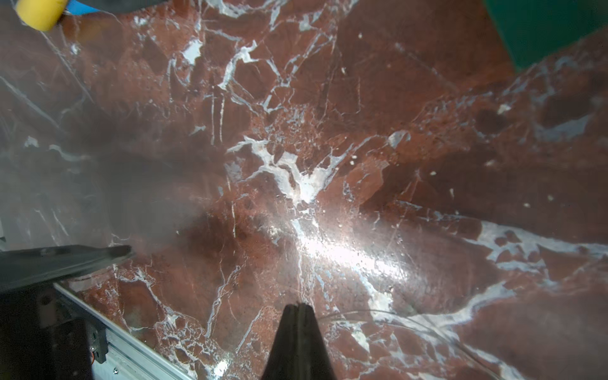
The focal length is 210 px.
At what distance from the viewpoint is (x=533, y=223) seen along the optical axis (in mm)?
110

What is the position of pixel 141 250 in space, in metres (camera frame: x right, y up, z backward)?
(-0.187, -0.066, -0.256)

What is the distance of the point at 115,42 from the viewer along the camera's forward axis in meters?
0.205

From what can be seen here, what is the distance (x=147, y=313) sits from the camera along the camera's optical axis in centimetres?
27.7

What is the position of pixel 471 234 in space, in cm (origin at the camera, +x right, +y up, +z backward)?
(10.0, -2.3, -12.1)

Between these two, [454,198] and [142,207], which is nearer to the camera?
[454,198]

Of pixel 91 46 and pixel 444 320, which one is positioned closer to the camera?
pixel 444 320

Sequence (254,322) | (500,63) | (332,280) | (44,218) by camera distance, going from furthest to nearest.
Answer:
(44,218)
(254,322)
(332,280)
(500,63)

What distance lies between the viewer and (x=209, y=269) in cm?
21.4

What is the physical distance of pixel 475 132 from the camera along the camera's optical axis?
0.368ft

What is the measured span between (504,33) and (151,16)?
247 millimetres

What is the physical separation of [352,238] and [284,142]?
0.263ft

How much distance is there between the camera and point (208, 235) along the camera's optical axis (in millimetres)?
206

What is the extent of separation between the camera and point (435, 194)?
125 millimetres

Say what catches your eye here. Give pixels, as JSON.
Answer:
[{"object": "thin jewelry chain", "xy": [378, 312]}]

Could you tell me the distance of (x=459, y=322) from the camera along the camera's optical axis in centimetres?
13.3

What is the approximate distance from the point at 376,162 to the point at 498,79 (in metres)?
0.067

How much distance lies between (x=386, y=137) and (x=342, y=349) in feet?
0.507
